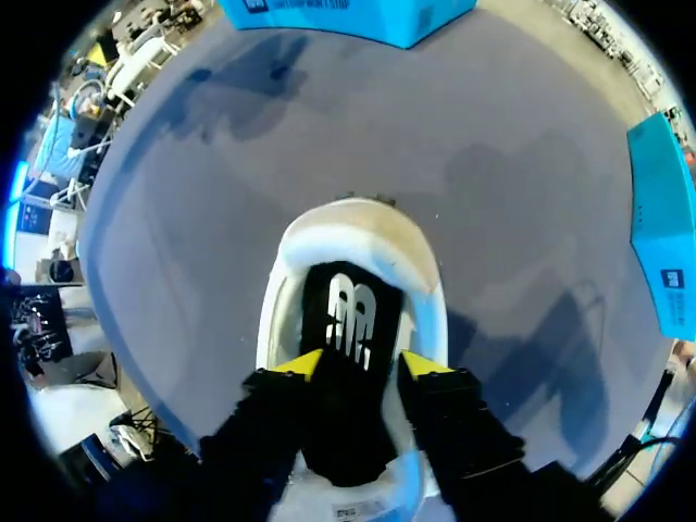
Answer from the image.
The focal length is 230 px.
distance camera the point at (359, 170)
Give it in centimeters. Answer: 17.8 centimeters from the camera.
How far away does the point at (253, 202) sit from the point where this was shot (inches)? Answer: 7.2 inches.
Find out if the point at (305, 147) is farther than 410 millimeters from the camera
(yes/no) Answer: No.
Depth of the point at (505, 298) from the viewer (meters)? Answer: I'd say 0.168 meters.
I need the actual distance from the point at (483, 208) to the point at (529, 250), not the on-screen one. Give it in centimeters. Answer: About 5.9 centimeters, straight-line.
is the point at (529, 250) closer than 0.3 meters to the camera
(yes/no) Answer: Yes.
